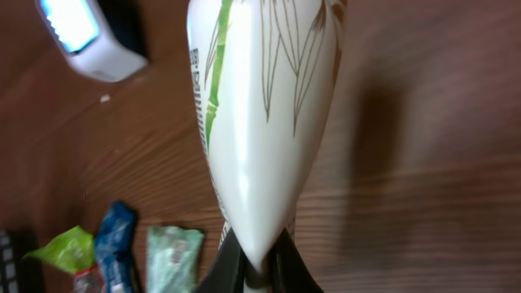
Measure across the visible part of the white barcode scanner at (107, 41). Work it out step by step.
Actual size ~ 11.2 cm
Edge pixels: (55, 41), (143, 41)
Size in pixels = 143 - 55 = 88 px
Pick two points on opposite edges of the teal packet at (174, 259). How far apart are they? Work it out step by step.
Actual size ~ 6.4 cm
Edge pixels: (147, 259), (197, 260)
Size in pixels = sqrt((197 - 147)**2 + (260 - 259)**2) = 50 px
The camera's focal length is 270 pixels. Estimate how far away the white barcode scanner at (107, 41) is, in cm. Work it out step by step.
Distance from the camera = focal length * actual size / size in pixels = 270 * 11.2 / 88 = 34.4 cm
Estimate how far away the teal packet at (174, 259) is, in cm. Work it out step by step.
Distance from the camera = focal length * actual size / size in pixels = 270 * 6.4 / 50 = 34.6 cm
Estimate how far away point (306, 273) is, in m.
0.06
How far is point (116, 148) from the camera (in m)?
0.42
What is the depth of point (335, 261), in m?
0.25
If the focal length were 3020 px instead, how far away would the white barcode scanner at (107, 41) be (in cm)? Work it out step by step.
Distance from the camera = focal length * actual size / size in pixels = 3020 * 11.2 / 88 = 384.4 cm
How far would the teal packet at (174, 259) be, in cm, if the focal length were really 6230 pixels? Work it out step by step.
Distance from the camera = focal length * actual size / size in pixels = 6230 * 6.4 / 50 = 797.4 cm
